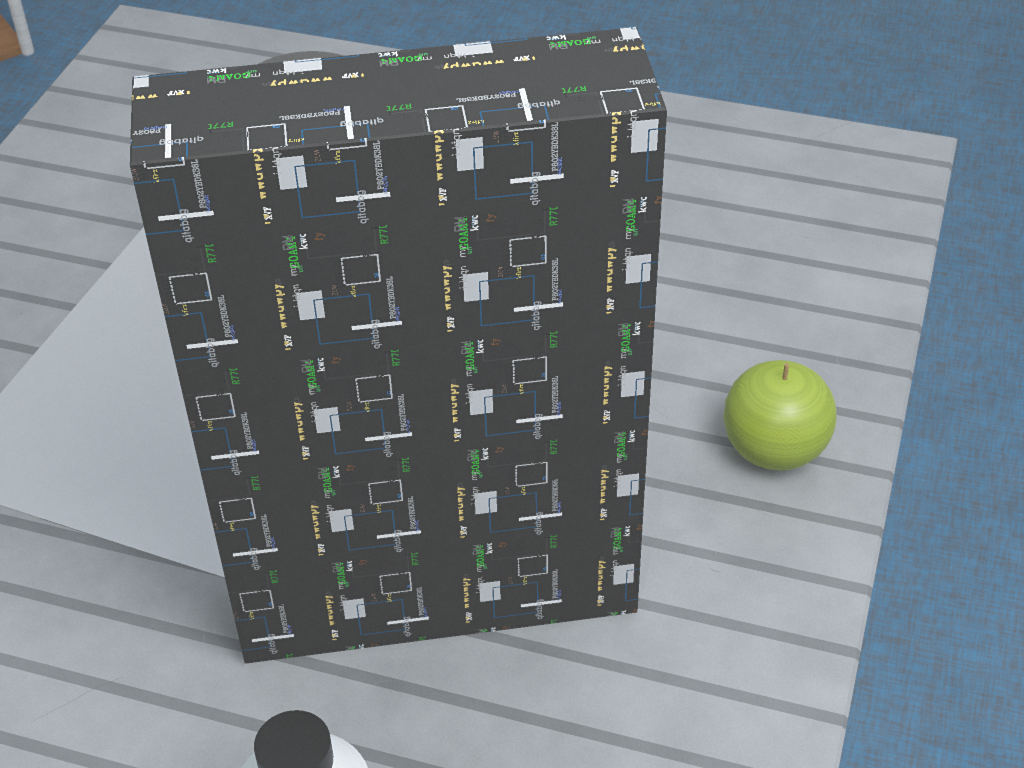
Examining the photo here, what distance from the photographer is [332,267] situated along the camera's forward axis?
2.079 feet

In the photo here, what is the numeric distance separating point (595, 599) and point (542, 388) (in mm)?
155

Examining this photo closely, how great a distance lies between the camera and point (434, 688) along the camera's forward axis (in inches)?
31.24

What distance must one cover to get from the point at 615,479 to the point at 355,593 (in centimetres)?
13.7

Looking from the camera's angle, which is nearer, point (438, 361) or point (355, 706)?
point (438, 361)

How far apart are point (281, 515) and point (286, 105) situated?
204mm

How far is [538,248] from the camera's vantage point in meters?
0.642

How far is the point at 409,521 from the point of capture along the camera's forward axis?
2.449 feet

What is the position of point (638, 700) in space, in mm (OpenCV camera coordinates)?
(61, 152, 786)

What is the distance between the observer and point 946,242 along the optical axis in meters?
1.978

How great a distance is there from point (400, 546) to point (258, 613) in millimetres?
79

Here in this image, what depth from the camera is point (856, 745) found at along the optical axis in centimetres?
148.8

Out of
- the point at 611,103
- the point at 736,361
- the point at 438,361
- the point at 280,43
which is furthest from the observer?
the point at 280,43

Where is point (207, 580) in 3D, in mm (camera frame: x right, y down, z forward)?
(-157, 101, 843)

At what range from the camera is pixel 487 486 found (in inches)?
29.02

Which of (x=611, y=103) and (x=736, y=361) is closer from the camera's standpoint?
(x=611, y=103)

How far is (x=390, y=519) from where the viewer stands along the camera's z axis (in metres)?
0.743

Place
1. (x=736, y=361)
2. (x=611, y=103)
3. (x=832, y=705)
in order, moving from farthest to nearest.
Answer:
(x=736, y=361) > (x=832, y=705) > (x=611, y=103)

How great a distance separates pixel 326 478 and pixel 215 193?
16.4 cm

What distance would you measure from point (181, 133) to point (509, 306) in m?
0.148

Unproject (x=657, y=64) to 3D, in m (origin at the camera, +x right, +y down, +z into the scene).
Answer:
(0.200, -0.439, 2.253)

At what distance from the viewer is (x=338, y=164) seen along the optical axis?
60.0cm

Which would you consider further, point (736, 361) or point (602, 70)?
point (736, 361)
